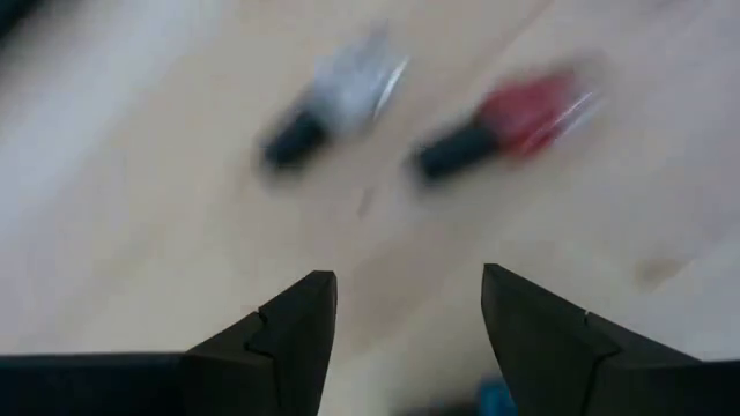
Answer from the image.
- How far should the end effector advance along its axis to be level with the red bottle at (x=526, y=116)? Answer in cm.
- approx. 2.7 cm
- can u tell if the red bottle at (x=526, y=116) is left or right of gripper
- right
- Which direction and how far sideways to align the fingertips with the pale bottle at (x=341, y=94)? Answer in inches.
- 0.8 in left
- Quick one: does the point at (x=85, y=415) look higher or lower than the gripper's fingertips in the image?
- lower
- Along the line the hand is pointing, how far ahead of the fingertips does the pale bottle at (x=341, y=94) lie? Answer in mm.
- approx. 41 mm
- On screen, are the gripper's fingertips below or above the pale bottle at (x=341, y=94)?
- below
